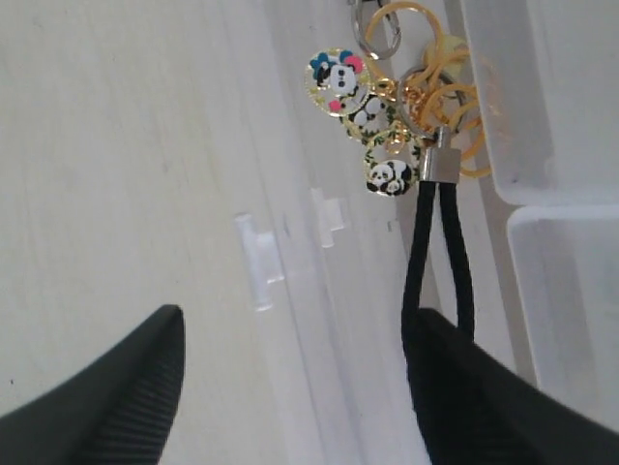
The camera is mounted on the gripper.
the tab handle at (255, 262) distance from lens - 24.6 centimeters.
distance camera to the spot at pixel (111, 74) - 22.9 centimeters.
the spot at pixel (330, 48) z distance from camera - 25.7 centimeters.
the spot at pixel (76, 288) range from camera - 22.1 centimeters.
